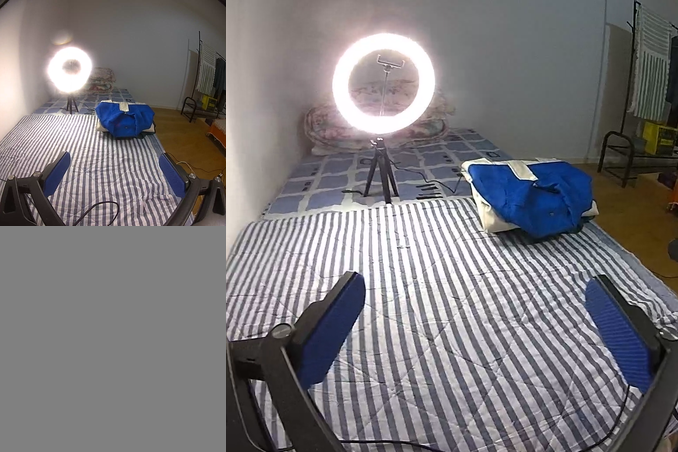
**Question:** Report the depth value at the surface at (457, 173). Reply in plain English.
**Answer:** The scene depth at the surface at (457, 173) is 1.06 m.

**Question:** Report the depth value at the surface at (509, 1). Reply in plain English.
**Answer:** The scene depth at the surface at (509, 1) is 1.47 m.

**Question:** Report the depth value at the surface at (537, 253). Reply in plain English.
**Answer:** The scene depth at the surface at (537, 253) is 0.61 m.

**Question:** Report the depth value at the surface at (624, 9). Reply in plain English.
**Answer:** The scene depth at the surface at (624, 9) is 1.61 m.

**Question:** Report the depth value at the surface at (358, 56). Reply in plain English.
**Answer:** The scene depth at the surface at (358, 56) is 0.53 m.

**Question:** Report the depth value at the surface at (629, 45). Reply in plain English.
**Answer:** The scene depth at the surface at (629, 45) is 1.83 m.

**Question:** Estimate the distance from the camera to the surface at (589, 26). Reply in plain English.
**Answer:** The z-distance from the camera to the surface at (589, 26) is 1.69 m.

